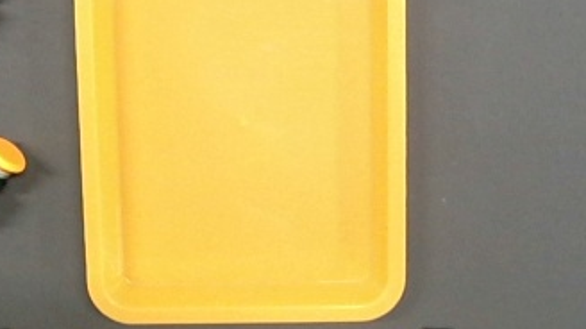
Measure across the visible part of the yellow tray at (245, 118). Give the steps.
Actual size ≈ 26.8 cm
Edges: (79, 121), (406, 117)
Apparent size = √((406 - 79)² + (121 - 117)²) = 327 px
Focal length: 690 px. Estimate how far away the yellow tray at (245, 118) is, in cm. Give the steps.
Distance from the camera = focal length × actual size / apparent size = 690 × 26.8 / 327 = 56.6 cm
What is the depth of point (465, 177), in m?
0.592
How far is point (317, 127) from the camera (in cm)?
58.9
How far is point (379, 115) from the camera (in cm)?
58.1
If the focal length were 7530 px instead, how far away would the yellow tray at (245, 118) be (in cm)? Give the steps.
Distance from the camera = focal length × actual size / apparent size = 7530 × 26.8 / 327 = 617.1 cm
